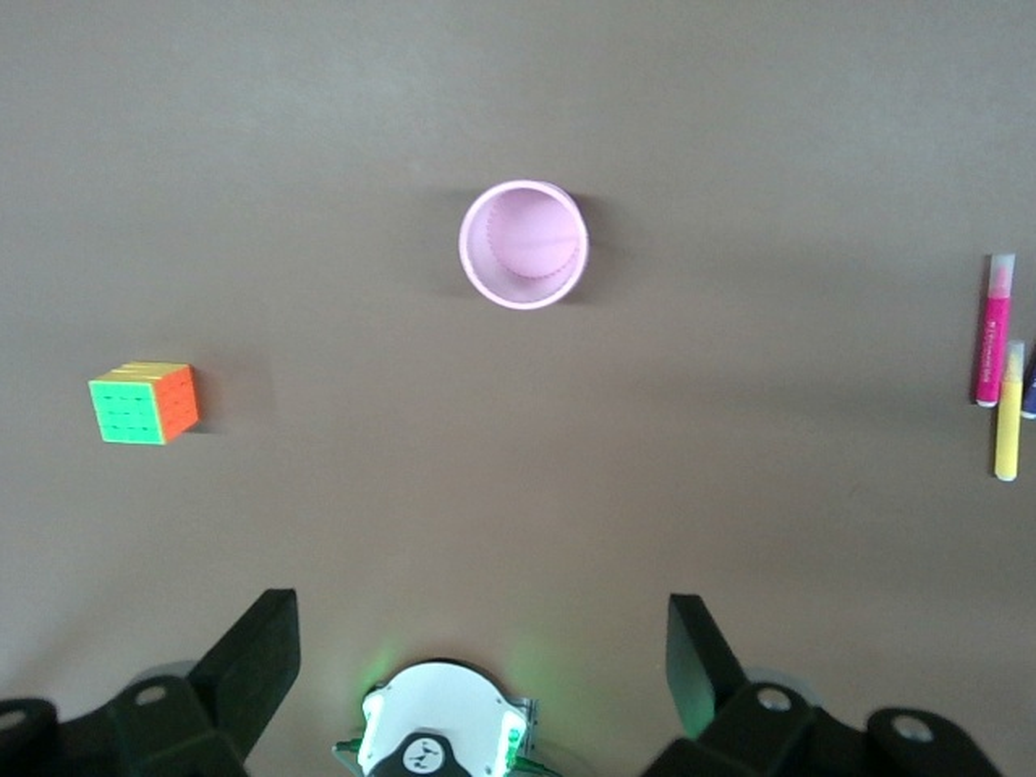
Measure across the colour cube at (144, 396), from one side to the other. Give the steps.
Actual size ≈ 7.6 cm
Edge pixels: (144, 363), (144, 442)
Size in pixels = 442 - 363 = 79 px
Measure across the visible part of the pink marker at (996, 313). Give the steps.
Actual size ≈ 13.0 cm
Edge pixels: (986, 407), (1004, 254)
Size in pixels = √((1004 - 986)² + (407 - 254)²) = 154 px
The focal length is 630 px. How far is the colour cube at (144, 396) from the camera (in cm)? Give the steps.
Depth = focal length × actual size / size in pixels = 630 × 7.6 / 79 = 60.6 cm
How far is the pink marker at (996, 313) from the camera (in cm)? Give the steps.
Depth = focal length × actual size / size in pixels = 630 × 13.0 / 154 = 53.2 cm
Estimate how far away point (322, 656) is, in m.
0.717
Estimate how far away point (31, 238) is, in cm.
57.5
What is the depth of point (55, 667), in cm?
76.2
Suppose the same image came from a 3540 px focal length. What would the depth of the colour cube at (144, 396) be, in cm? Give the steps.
Depth = focal length × actual size / size in pixels = 3540 × 7.6 / 79 = 340.6 cm
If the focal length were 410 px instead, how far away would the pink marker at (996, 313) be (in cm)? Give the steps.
Depth = focal length × actual size / size in pixels = 410 × 13.0 / 154 = 34.6 cm
